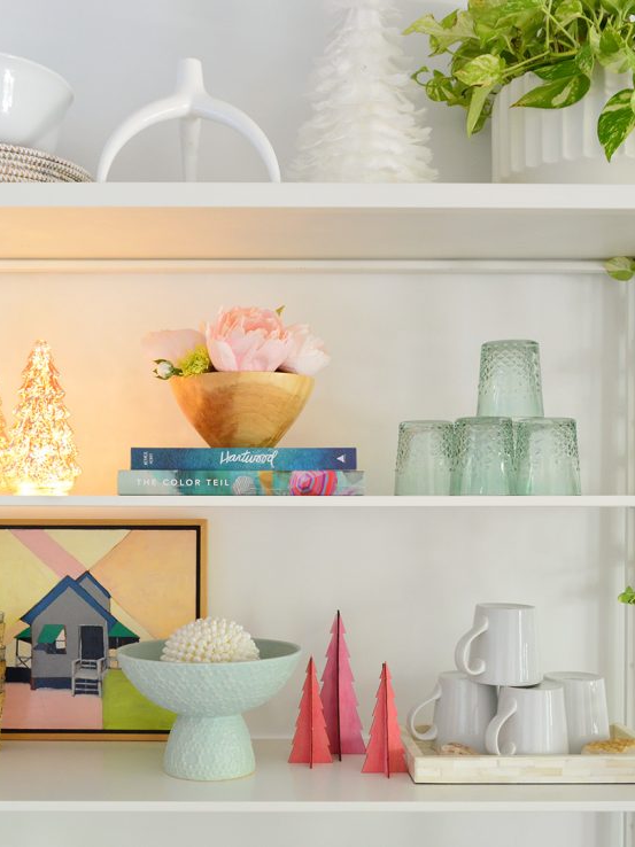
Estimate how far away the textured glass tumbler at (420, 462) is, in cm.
114.5
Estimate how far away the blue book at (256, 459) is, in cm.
110.9
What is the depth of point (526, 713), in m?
1.140
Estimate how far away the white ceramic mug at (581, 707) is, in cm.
117.6
